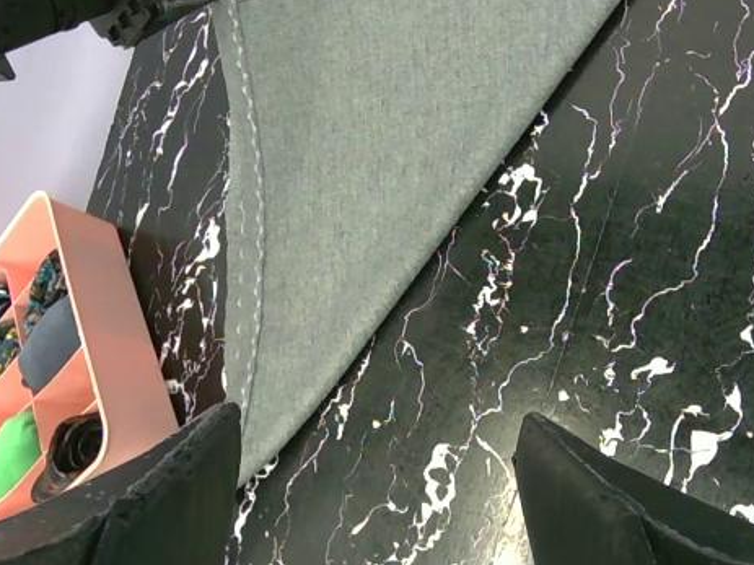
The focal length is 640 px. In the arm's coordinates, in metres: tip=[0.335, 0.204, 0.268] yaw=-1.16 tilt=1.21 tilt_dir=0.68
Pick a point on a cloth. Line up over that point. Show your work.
Cloth: at (391, 65)
Going straight down, the gripper lands at: (640, 467)
Gap right in the picture ≈ -0.146 m
Gap up in the picture ≈ 0.312 m
Picture right, in the arm's axes = (cos(yaw), sin(yaw)) = (cos(-1.16), sin(-1.16)) = (0.399, -0.917)
Picture up, in the arm's axes = (-sin(yaw), cos(yaw)) = (0.917, 0.399)
Move = gap right * picture right + gap up * picture up = -0.146 * (0.399, -0.917) + 0.312 * (0.917, 0.399) = (0.228, 0.258) m
Target = tip + move = (0.335, 0.204) + (0.228, 0.258) = (0.563, 0.462) m
Length of the move = sqrt(0.228^2 + 0.258^2) = 0.344 m
Lined up before moving (within 0.02 m)? 0.344 >= 0.02, so no
